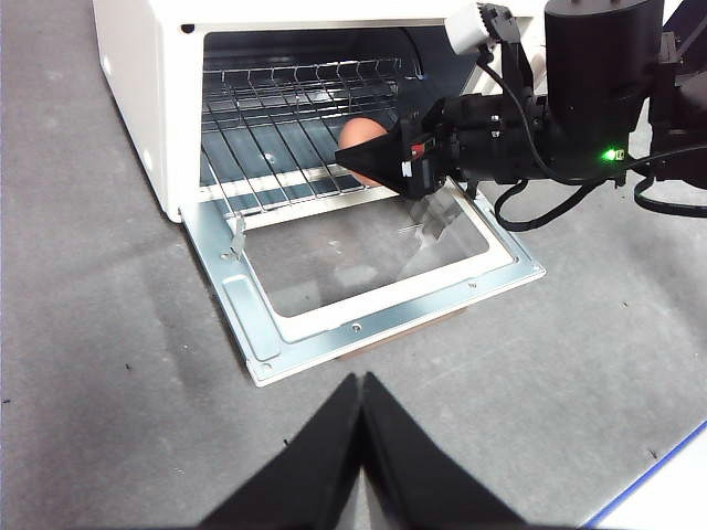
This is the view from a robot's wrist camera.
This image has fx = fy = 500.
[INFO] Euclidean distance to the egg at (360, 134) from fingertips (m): 0.355
